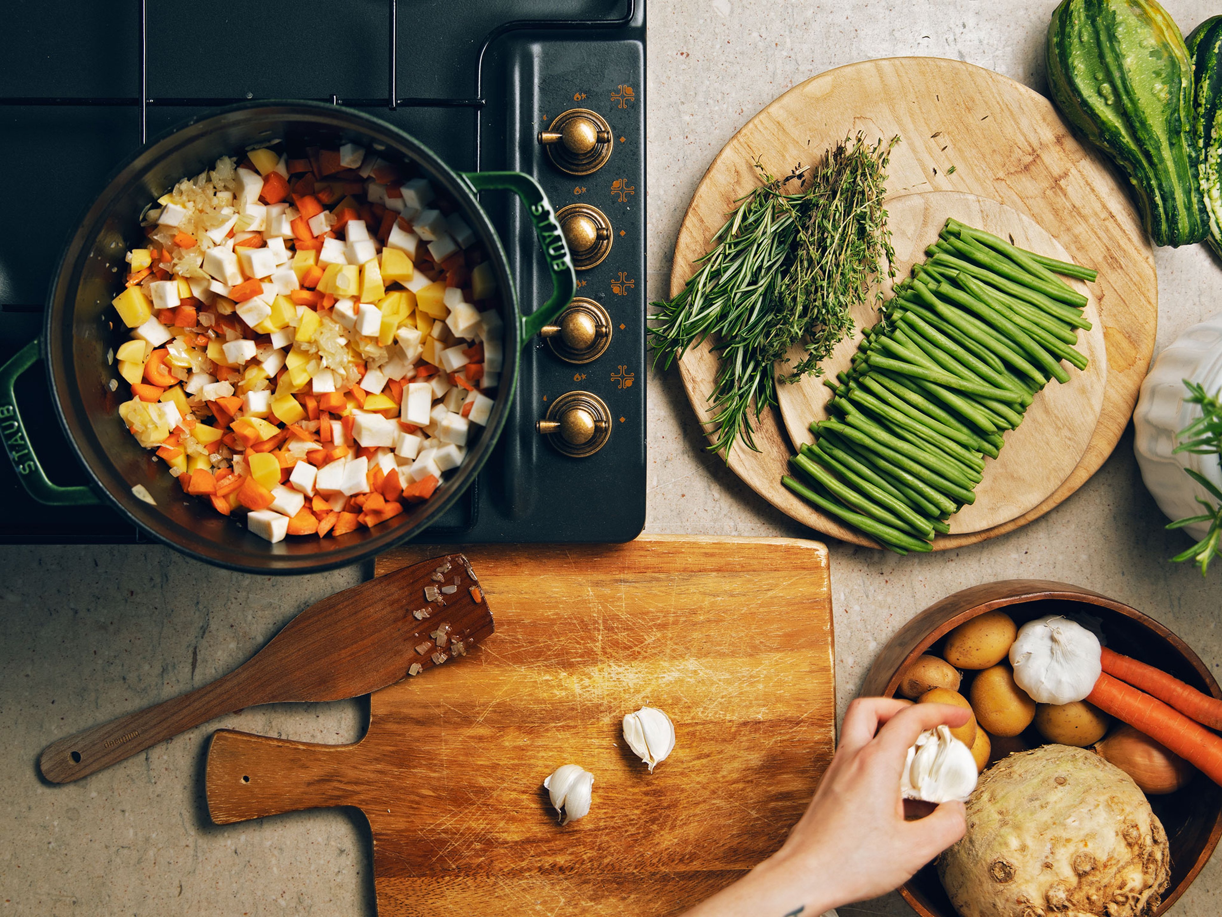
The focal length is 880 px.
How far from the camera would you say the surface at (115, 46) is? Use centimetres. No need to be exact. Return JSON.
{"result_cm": 49}

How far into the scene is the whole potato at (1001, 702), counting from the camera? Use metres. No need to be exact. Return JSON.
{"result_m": 0.57}

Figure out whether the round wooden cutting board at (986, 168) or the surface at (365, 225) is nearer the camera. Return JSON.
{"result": "surface at (365, 225)"}

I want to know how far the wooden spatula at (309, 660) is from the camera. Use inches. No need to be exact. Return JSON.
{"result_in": 22}

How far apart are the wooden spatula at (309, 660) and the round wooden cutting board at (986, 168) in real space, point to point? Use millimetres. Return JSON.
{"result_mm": 548}

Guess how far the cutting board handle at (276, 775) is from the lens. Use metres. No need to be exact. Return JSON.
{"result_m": 0.58}

